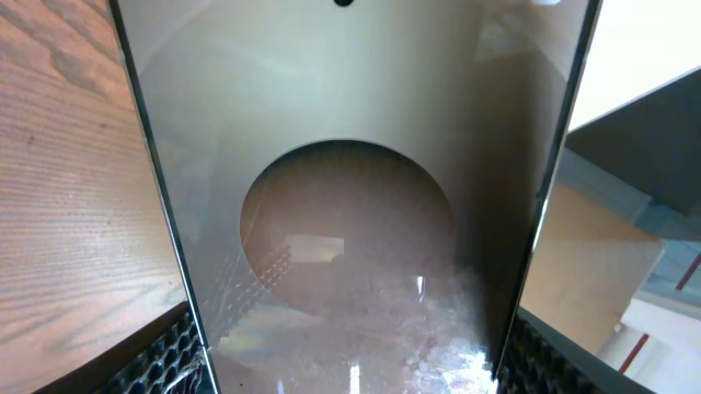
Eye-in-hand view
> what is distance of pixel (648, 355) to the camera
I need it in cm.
246.9 cm
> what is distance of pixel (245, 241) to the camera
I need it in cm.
8.2 cm
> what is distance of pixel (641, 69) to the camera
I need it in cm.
43.4 cm
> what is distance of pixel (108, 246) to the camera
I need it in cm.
29.1 cm
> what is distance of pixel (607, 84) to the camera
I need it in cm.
49.7 cm
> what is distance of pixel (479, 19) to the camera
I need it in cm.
6.1 cm
